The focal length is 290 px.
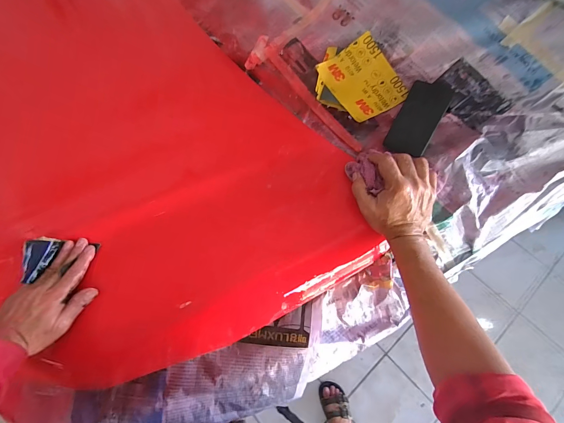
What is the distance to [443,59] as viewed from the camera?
0.488 m

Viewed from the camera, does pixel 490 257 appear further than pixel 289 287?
Yes

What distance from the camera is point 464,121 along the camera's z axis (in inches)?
19.44

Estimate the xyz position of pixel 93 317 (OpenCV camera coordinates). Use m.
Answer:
(-0.297, 0.167, 0.454)

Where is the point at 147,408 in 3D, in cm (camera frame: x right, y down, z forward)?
(-20.7, 30.4, 44.4)

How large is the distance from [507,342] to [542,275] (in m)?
0.378

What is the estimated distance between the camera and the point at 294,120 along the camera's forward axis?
1.739 ft

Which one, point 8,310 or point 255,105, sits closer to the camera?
point 8,310

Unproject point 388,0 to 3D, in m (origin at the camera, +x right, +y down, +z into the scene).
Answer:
(0.189, -0.376, 0.513)

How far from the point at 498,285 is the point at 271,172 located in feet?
4.693

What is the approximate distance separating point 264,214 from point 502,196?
0.409m

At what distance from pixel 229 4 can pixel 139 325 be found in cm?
66.2

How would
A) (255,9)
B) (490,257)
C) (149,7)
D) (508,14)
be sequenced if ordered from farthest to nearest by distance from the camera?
(490,257), (149,7), (255,9), (508,14)

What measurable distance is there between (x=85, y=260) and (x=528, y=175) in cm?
75.7

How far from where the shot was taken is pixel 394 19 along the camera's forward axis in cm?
51.2

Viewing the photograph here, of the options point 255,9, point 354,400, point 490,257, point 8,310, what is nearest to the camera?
point 8,310

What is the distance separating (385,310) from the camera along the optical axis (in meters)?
0.523

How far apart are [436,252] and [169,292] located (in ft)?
1.541

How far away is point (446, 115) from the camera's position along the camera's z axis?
1.630 ft

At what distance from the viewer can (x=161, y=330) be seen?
0.450 m

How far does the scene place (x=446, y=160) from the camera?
48.1 cm

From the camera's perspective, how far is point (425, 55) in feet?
1.626
